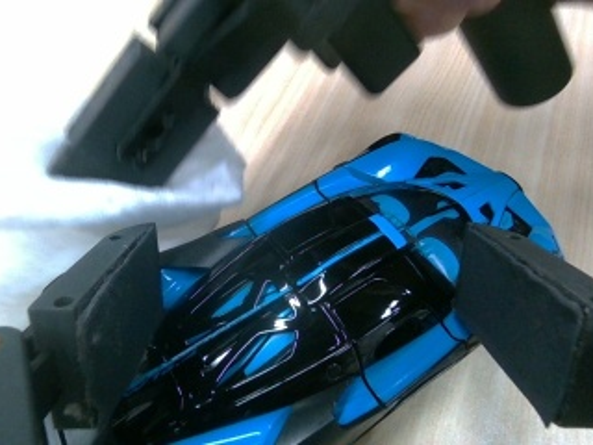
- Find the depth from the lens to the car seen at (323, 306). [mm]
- Around 93 millimeters
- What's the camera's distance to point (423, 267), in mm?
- Around 104 millimeters
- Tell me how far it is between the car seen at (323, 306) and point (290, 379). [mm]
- Around 17 millimeters
